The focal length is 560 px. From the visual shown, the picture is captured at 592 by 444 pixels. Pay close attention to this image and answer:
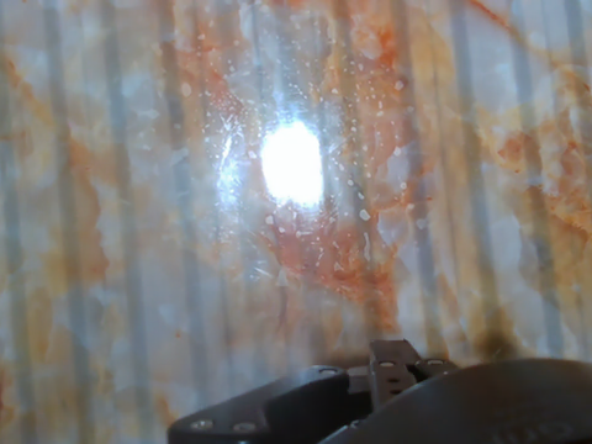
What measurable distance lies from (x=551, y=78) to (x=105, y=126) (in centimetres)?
35.1

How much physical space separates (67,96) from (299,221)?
20.7 cm

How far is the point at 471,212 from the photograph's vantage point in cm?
43.2

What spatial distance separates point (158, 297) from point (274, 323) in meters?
0.09

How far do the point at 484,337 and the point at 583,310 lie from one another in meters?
0.08

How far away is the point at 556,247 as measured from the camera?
43.0 centimetres

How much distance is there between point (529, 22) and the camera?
1.438ft

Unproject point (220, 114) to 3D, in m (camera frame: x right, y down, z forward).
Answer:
(-0.060, -0.085, 0.439)

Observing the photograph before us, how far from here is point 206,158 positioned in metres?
0.44

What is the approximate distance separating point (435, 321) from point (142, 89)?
0.29m

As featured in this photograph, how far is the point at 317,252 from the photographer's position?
433mm

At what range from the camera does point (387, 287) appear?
1.412 feet

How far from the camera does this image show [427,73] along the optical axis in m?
0.44

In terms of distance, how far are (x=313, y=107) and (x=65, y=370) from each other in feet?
0.92

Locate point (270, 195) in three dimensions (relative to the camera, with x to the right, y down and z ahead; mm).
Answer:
(-20, -21, 435)

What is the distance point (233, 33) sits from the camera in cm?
44.1

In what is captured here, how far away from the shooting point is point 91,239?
43.6cm

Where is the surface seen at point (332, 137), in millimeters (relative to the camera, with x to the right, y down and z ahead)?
(29, -66, 437)
